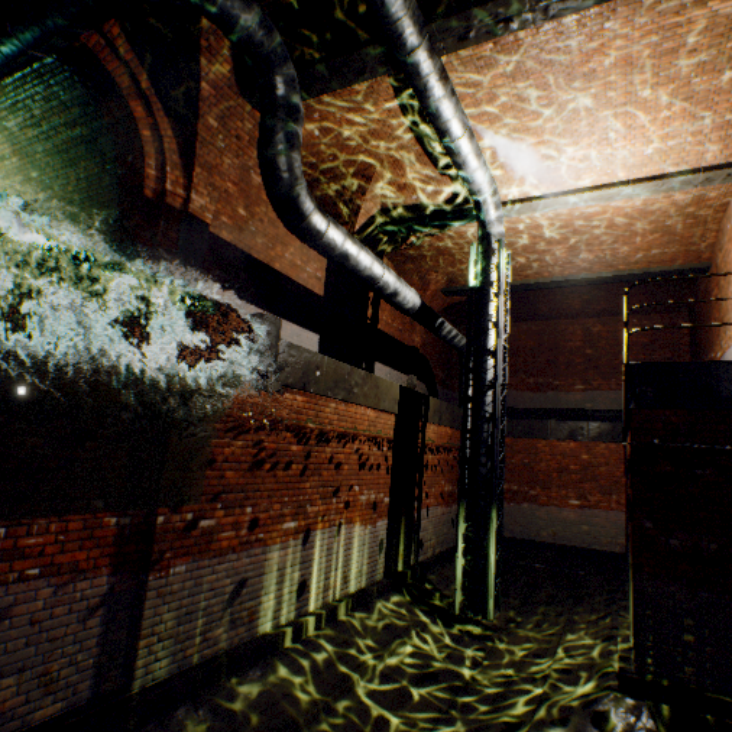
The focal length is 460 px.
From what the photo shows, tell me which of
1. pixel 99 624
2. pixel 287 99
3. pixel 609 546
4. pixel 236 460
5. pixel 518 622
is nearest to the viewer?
pixel 99 624

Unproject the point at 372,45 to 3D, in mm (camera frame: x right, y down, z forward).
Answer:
(118, -4721, 6905)

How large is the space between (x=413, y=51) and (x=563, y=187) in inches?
199

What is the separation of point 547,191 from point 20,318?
392 inches

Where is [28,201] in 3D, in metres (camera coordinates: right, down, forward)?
(-7.42, -3.62, 10.74)

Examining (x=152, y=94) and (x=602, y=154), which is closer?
(x=152, y=94)

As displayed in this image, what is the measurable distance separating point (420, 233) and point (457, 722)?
435 inches

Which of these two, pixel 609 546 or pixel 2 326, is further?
pixel 609 546

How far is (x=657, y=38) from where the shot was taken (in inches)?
262

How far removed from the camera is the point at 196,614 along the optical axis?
18.7 feet

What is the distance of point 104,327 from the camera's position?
4943mm

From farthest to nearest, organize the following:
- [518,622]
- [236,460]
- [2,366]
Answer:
[518,622] > [236,460] > [2,366]

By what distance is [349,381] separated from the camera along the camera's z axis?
876 centimetres

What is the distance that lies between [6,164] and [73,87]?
3.29m

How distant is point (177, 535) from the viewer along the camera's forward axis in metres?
5.49

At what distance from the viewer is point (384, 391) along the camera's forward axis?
10.0m

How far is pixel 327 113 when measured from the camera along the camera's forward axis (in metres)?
8.80

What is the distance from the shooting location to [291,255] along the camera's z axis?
11.1 meters

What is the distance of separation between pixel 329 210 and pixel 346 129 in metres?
2.81

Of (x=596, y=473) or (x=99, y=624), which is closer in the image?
(x=99, y=624)

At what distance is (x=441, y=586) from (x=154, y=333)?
903 centimetres

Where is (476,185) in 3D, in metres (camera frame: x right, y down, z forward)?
(2.34, -3.77, 9.63)

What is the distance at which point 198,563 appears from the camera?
5.75m
